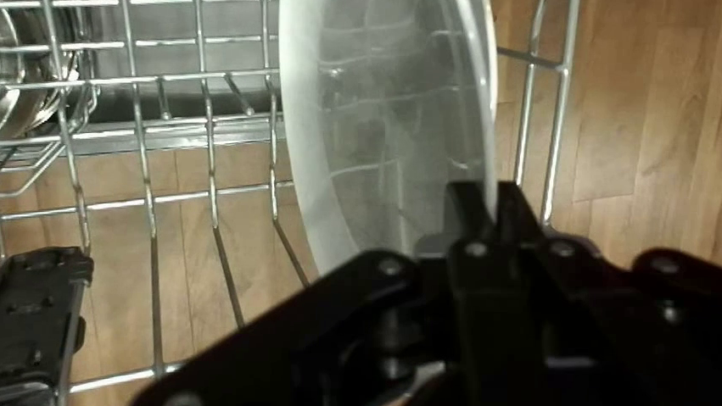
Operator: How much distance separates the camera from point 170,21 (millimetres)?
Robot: 707
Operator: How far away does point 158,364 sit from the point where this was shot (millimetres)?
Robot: 301
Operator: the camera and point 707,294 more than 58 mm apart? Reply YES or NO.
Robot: YES
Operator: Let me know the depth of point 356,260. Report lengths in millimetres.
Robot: 122
